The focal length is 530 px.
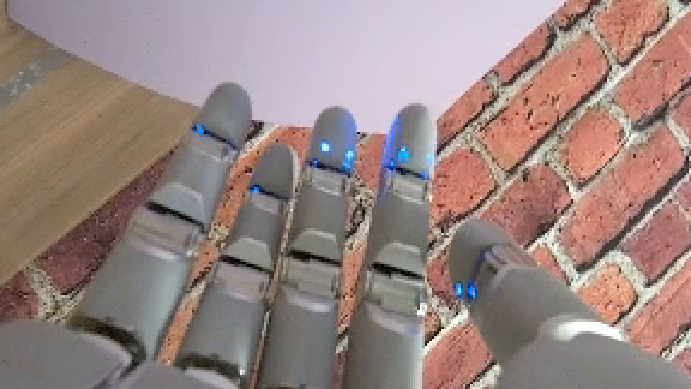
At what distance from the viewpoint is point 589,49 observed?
2.053 feet

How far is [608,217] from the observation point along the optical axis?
0.60 meters

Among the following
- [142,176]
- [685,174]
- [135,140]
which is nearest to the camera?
[135,140]

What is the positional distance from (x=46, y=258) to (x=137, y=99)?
21.0 cm

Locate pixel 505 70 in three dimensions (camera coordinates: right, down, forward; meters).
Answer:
(0.179, -0.123, 0.611)

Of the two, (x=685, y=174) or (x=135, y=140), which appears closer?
(x=135, y=140)

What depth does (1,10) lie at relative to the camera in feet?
0.80

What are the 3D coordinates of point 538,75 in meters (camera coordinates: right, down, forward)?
(0.218, -0.119, 0.614)

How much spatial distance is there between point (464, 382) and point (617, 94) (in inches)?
13.84

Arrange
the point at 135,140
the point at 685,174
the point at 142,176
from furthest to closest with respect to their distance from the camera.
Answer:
the point at 685,174, the point at 142,176, the point at 135,140

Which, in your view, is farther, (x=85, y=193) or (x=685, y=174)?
(x=685, y=174)

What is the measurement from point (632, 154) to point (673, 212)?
0.08 m

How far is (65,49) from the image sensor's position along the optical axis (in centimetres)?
29.0

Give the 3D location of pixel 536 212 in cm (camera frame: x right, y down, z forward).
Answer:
(21.3, 2.1, 58.8)

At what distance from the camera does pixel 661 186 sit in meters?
0.61

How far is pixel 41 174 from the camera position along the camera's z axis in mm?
385

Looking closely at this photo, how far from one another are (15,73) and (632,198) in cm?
59.3

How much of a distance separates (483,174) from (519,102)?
8.7cm

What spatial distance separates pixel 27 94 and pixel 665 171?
627 mm

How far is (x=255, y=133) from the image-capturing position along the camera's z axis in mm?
558

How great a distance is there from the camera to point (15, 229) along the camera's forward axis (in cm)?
42.8

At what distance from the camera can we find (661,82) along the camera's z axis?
631 mm
